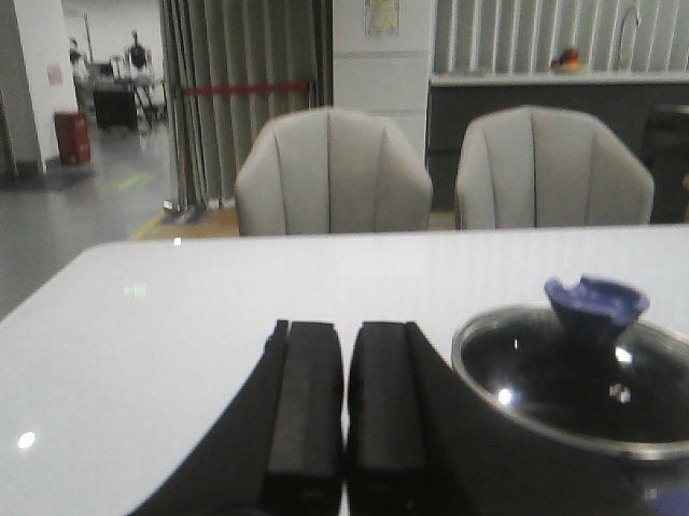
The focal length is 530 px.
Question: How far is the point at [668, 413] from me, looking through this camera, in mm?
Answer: That's 292 mm.

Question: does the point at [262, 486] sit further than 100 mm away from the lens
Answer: No.

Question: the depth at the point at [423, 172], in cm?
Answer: Around 127.1 cm.

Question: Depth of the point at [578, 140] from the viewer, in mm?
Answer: About 1331 mm from the camera.

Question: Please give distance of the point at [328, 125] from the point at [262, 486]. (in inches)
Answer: Around 52.3 in.

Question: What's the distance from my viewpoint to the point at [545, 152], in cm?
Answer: 135.3 cm.

